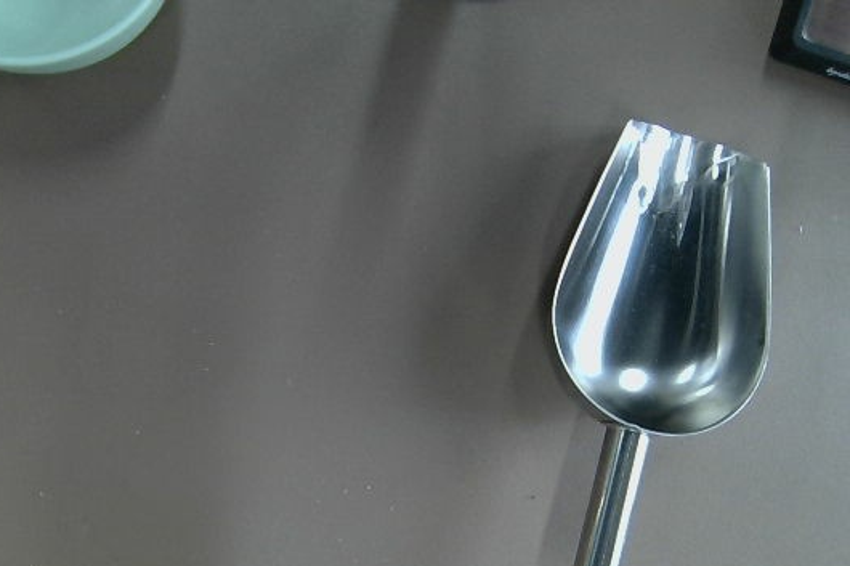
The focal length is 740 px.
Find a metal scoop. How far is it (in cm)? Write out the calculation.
Pixel: (663, 295)
Opposite edges: (574, 384), (756, 388)
Apparent span = √((756 - 574)² + (388 - 384)²) = 182 px
Real span ≈ 7.6 cm
Depth = focal length × real span / apparent span = 740 × 7.6 / 182 = 30.9 cm
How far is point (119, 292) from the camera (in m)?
0.347
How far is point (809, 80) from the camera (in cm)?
35.7
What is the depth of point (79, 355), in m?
0.348
